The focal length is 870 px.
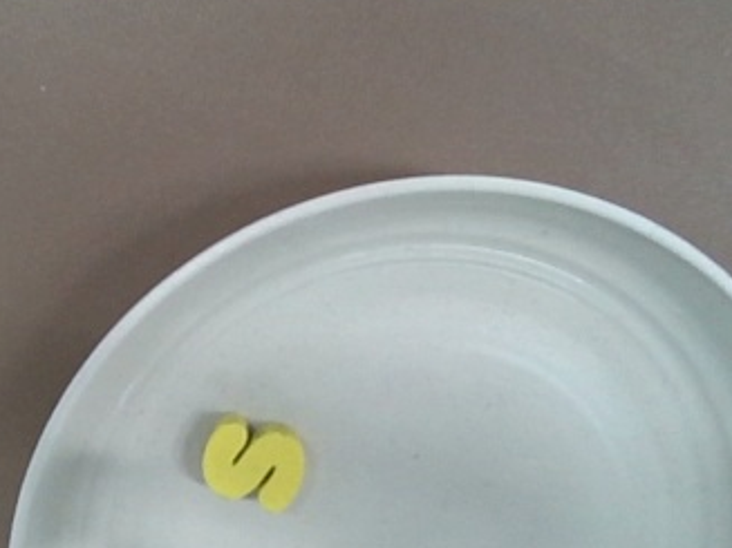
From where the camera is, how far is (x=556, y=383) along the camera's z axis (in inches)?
8.66

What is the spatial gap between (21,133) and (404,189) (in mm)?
89

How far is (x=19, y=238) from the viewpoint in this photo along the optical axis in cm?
19.8

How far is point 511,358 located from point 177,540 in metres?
0.09

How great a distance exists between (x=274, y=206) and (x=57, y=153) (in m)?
0.05

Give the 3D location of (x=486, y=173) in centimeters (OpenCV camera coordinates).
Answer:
(2.8, -2.4, 21.5)

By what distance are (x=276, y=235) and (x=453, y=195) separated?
1.54 inches

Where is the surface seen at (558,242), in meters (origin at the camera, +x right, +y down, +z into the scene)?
(0.043, -0.007, 0.206)

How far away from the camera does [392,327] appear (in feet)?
0.69

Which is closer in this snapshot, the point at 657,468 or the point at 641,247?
the point at 641,247

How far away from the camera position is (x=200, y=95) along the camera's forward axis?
0.20 meters

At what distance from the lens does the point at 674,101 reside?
220 millimetres

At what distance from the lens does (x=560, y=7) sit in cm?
21.2

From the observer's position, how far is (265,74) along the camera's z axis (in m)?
0.20

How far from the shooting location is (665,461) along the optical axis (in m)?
0.23

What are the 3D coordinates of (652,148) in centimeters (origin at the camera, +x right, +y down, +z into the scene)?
(6.8, -3.0, 22.1)

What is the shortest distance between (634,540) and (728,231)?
8.2cm

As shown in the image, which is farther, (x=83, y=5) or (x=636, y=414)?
(x=636, y=414)

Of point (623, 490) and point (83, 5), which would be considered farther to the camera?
point (623, 490)

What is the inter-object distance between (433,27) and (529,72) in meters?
0.03

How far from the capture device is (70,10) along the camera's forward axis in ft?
0.63
